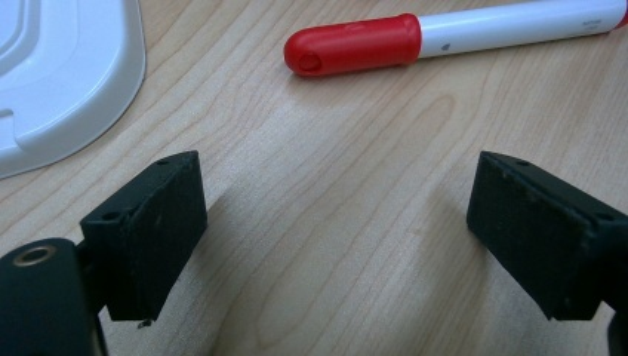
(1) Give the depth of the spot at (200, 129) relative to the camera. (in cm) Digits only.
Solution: 11.2
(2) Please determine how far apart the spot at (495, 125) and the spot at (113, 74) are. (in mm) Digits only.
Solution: 134
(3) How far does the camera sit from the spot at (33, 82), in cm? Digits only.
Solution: 10.6
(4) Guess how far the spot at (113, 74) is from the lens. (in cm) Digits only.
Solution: 10.8
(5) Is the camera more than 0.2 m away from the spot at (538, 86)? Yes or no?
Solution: no
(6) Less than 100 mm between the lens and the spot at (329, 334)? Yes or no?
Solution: yes
